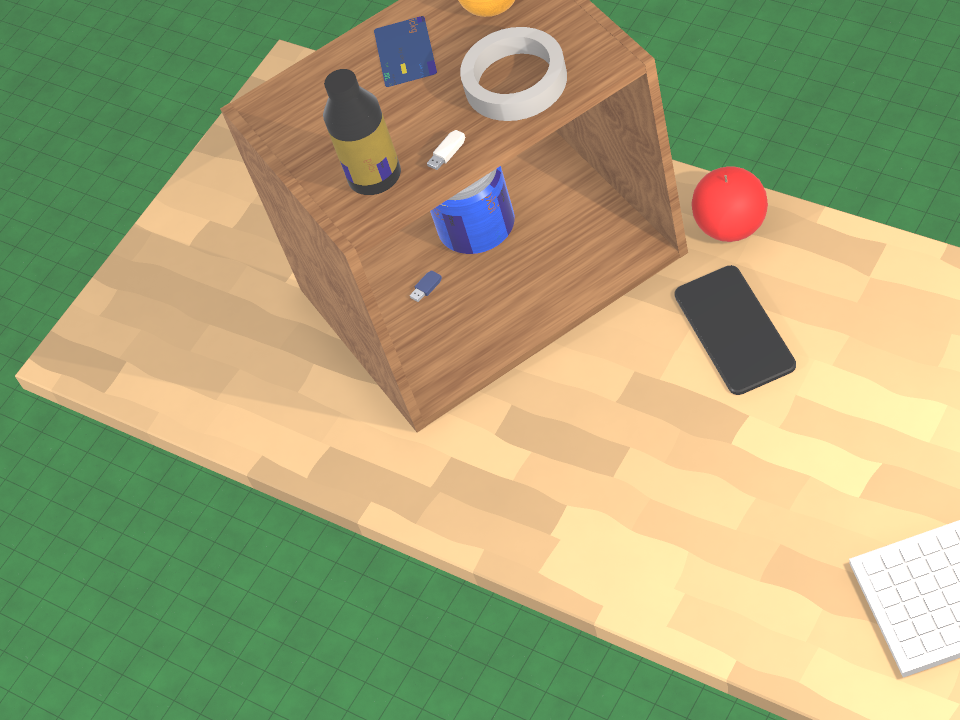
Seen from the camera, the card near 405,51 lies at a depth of 197 centimeters.
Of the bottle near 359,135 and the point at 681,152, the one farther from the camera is the point at 681,152.
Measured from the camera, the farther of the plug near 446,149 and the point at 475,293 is the point at 475,293.
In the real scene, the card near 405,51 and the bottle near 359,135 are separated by 20 centimeters, point to point.
